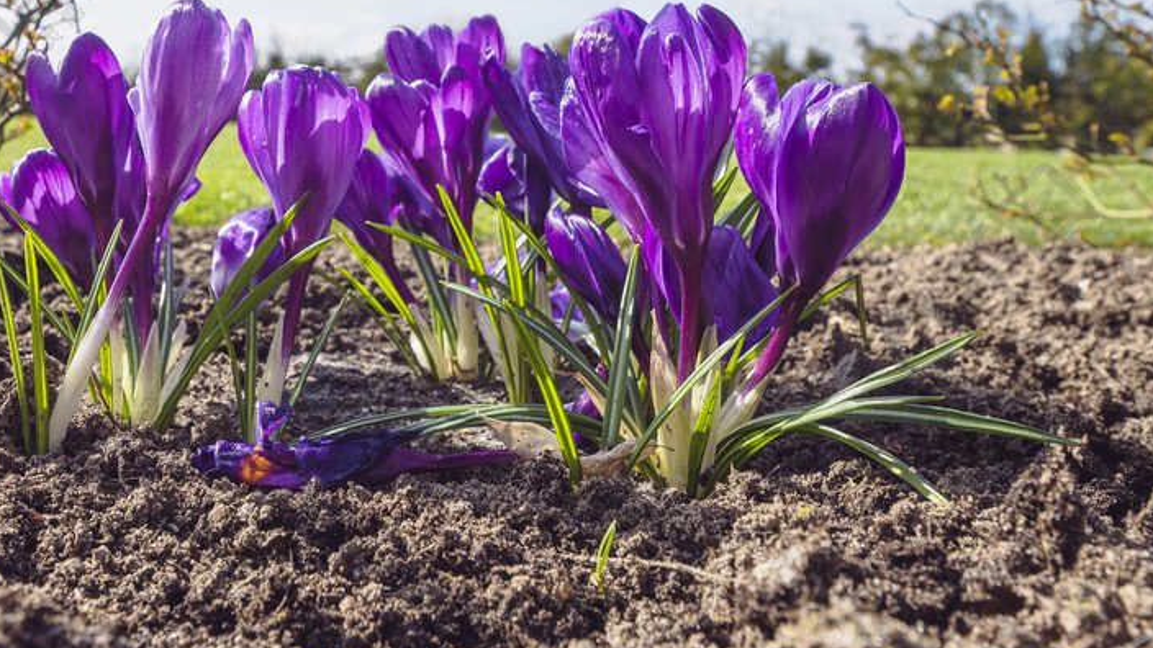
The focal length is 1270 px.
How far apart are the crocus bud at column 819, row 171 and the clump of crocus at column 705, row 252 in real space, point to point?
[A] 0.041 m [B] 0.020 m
[A]
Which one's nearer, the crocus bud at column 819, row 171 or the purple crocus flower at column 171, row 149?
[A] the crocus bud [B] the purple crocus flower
[A]
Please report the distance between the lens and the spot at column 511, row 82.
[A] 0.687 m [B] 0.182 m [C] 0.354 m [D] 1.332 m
[C]
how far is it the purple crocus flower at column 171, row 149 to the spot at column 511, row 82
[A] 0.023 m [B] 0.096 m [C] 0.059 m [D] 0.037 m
[B]
